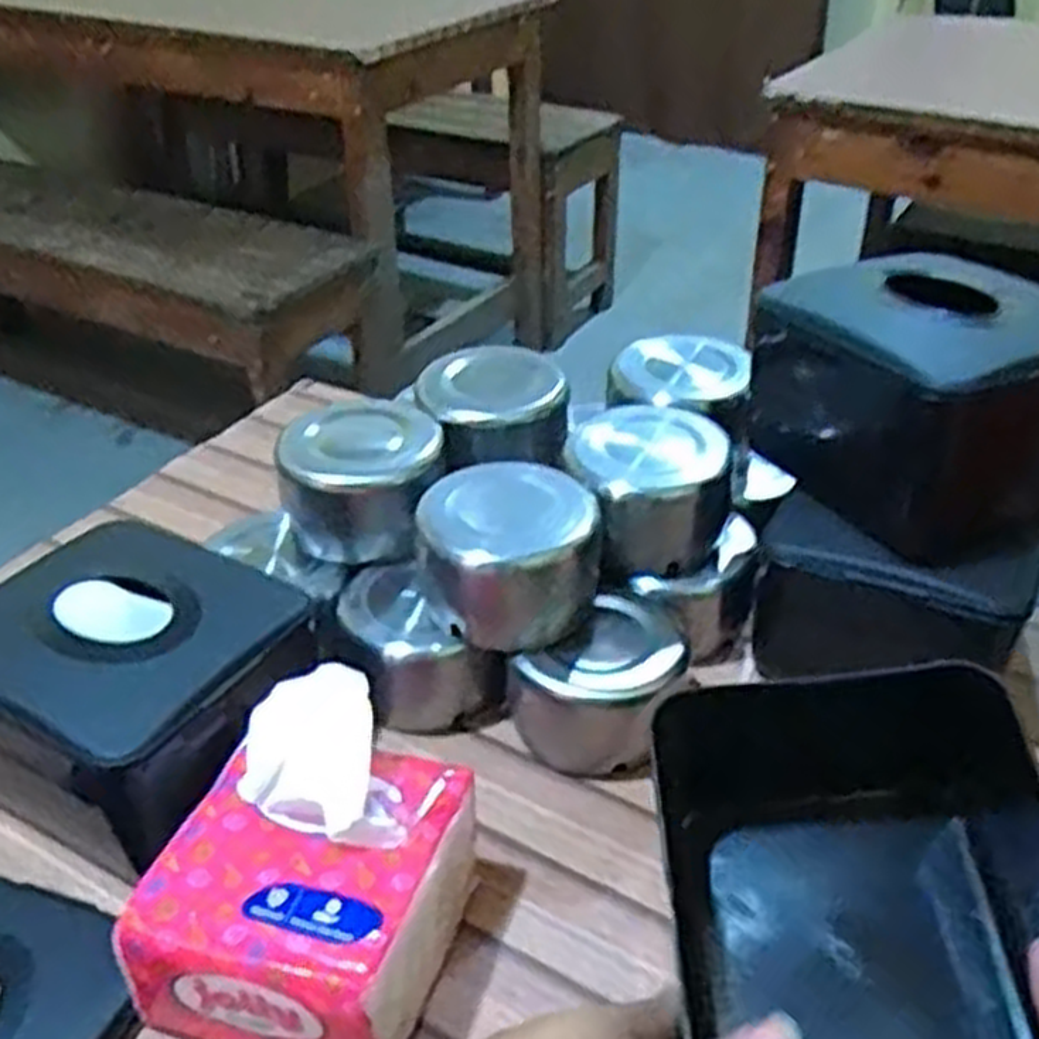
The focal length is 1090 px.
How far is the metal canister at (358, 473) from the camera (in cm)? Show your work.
Endpoints: (273, 461), (443, 461)
Real size ≈ 8.4 cm
Size in the image = 443 − 273 = 170 px
Distance from the camera = focal length × real size / size in the image = 1090 × 8.4 / 170 = 53.9 cm
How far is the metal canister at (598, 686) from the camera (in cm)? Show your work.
Endpoints: (599, 594), (599, 778)
Real size ≈ 8.4 cm
Size in the image = 778 − 594 = 184 px
Distance from the camera = focal length × real size / size in the image = 1090 × 8.4 / 184 = 49.8 cm
